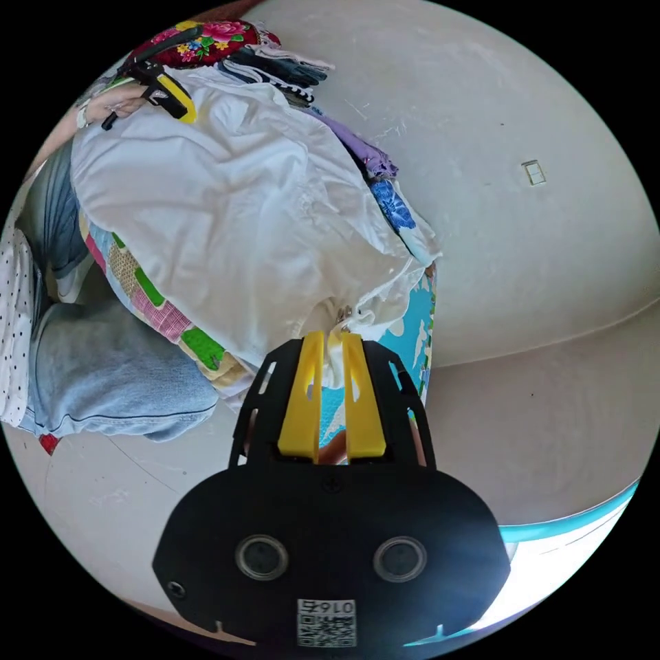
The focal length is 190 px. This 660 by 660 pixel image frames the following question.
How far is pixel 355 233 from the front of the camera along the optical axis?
1.085 ft

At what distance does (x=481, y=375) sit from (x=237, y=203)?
5.741ft

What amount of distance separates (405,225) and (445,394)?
1.35m

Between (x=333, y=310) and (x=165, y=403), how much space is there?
27.6 centimetres

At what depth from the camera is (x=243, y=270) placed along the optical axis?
0.623 ft

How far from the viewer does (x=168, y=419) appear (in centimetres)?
20.6

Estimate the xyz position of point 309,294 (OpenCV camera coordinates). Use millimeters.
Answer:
(-28, -53, 242)

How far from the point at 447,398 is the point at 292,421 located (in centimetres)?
165.6

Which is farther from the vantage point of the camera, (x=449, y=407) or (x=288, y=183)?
(x=449, y=407)

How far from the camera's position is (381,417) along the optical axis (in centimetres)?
6.8

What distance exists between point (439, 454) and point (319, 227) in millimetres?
1527

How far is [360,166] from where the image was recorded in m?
0.51

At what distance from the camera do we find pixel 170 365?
21.3cm

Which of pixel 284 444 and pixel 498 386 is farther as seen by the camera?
pixel 498 386

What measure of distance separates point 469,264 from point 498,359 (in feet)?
2.93

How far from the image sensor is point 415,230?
0.62m

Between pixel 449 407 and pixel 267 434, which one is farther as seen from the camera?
pixel 449 407

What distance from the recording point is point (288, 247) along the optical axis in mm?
236

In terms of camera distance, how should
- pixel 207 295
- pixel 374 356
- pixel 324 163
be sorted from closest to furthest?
pixel 374 356 < pixel 207 295 < pixel 324 163

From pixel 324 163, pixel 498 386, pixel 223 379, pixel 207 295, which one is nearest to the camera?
pixel 207 295

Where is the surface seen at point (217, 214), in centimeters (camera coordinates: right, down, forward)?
(-13.3, -14.0, 17.5)

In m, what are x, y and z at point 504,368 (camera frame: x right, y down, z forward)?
(1.345, 0.254, 1.130)

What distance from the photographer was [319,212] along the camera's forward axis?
0.29m
